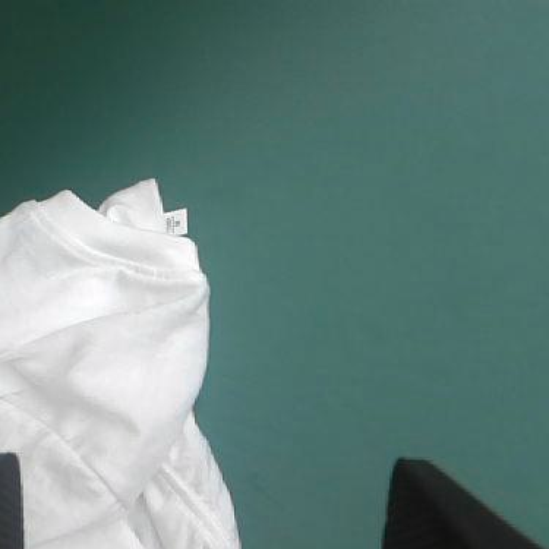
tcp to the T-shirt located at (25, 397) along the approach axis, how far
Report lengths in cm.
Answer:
Approx. 21.5 cm
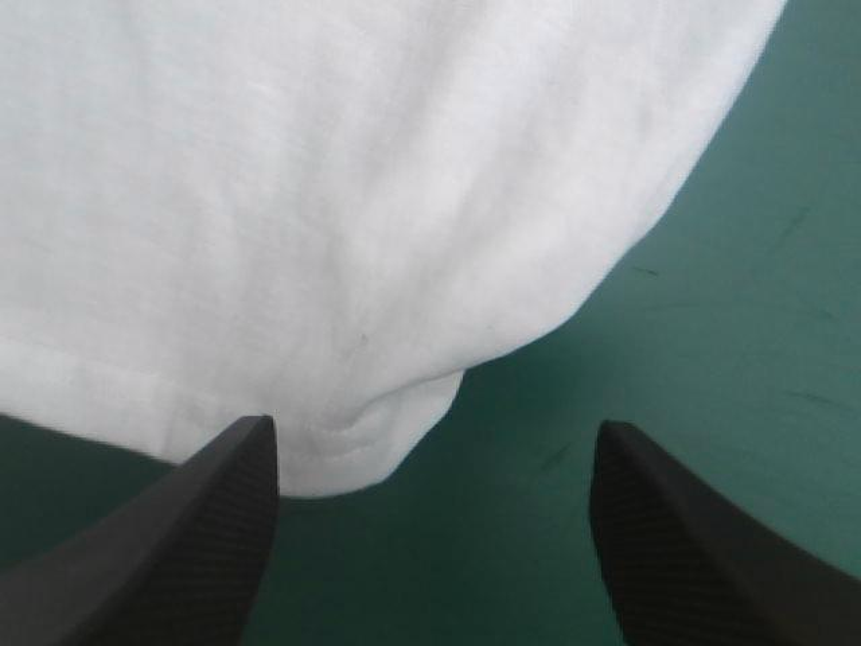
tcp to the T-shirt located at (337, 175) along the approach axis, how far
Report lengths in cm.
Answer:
Approx. 5.3 cm
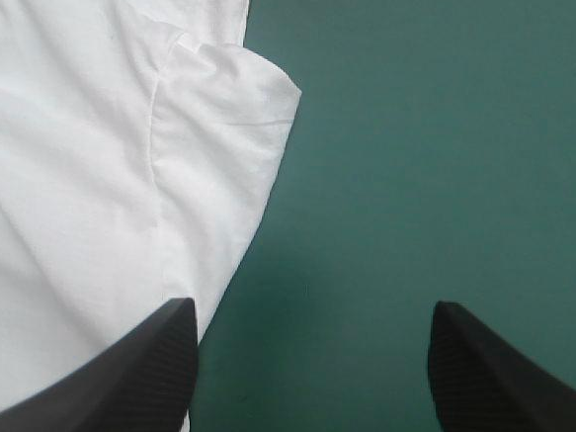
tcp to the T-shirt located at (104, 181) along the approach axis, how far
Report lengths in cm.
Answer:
Approx. 16.1 cm
